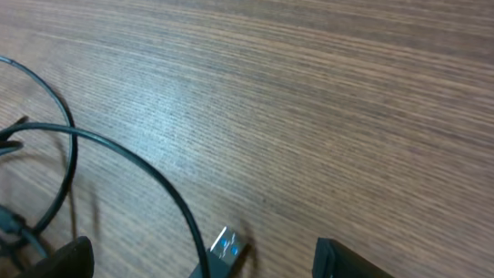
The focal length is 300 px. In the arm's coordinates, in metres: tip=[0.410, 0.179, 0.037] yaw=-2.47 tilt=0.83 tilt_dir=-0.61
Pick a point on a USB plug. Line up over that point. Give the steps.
USB plug: at (226, 251)
Where the gripper would land: (236, 253)
Offset right in the picture ~ -0.004 m
Offset up in the picture ~ 0.001 m
Picture right, in the arm's axes = (cos(yaw), sin(yaw)) = (cos(-2.47), sin(-2.47)) = (-0.783, -0.622)
Picture up, in the arm's axes = (-sin(yaw), cos(yaw)) = (0.622, -0.783)
Move = offset right * picture right + offset up * picture up = -0.004 * (-0.783, -0.622) + 0.001 * (0.622, -0.783) = (0.004, 0.002) m
New position = tip + move = (0.410, 0.179) + (0.004, 0.002) = (0.414, 0.181) m
Length of the move = sqrt(0.004**2 + 0.002**2) = 0.004 m
Lined up to begin with (within 0.02 m)? 0.004 < 0.02, so yes
